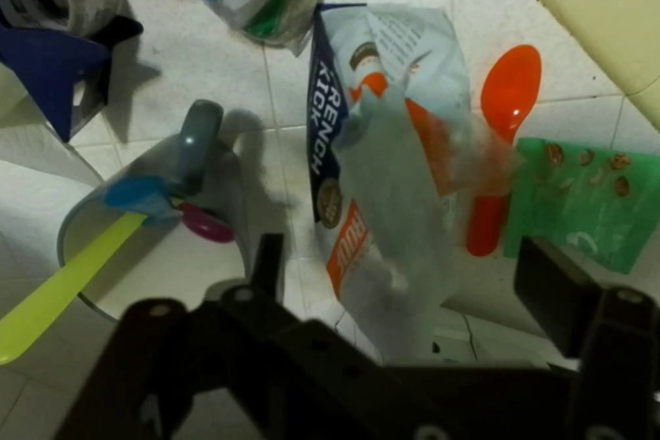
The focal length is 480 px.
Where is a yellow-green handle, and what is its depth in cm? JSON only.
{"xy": [22, 326], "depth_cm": 22.1}
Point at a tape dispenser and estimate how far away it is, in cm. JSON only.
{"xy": [51, 28], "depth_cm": 25.1}
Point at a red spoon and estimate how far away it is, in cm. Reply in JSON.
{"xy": [512, 84], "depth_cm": 28.9}
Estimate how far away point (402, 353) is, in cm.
17.9
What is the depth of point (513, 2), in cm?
27.1
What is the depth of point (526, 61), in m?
0.281
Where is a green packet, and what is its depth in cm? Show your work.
Location: (591, 193)
Endpoints: (584, 251), (598, 149)
Span in pixels = √((598 − 584)² + (251 − 149)²) = 103 px
True span ≈ 7.0 cm
Depth = focal length × true span ÷ span in pixels = 480 × 7.0 ÷ 103 = 32.6 cm
